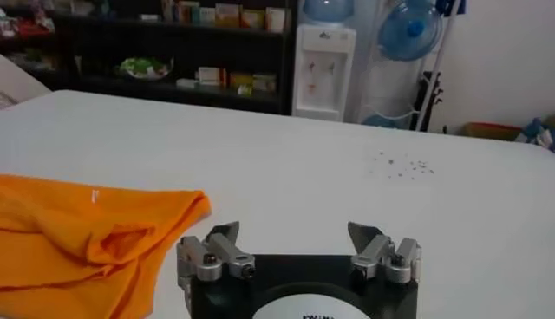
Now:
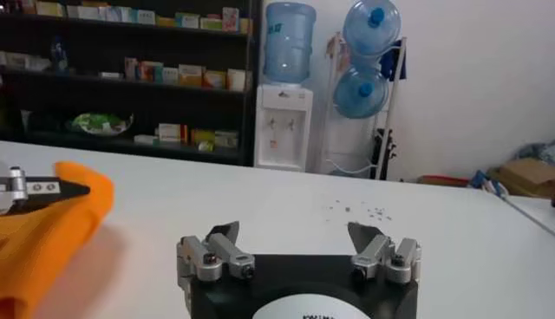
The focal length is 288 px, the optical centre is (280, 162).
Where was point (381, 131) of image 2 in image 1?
[429, 74]
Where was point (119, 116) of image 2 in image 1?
[160, 60]
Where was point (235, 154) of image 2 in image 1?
[273, 98]
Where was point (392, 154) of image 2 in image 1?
[437, 99]
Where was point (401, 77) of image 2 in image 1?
[459, 12]
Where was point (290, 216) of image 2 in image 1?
[335, 166]
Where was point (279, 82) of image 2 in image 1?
[320, 22]
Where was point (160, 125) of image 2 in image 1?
[200, 68]
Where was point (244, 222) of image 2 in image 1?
[293, 171]
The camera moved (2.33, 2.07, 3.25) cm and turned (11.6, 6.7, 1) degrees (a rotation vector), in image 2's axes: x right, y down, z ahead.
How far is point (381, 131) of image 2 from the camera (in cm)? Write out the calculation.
In image 1: (429, 74)
Lens distortion: small
Without the rotation = (429, 74) rotated by (-11.6, -6.7, -1) degrees = (383, 136)
Parallax in y = 136 - 131 = 5 px, too small to triangulate
Depth ≈ 176.3 cm
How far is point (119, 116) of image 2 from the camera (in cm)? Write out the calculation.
In image 1: (160, 60)
Lens distortion: small
Without the rotation = (160, 60) rotated by (-11.6, -6.7, -1) degrees = (124, 121)
Parallax in x = 124 - 119 = 5 px, too small to triangulate
Depth ≈ 191.9 cm
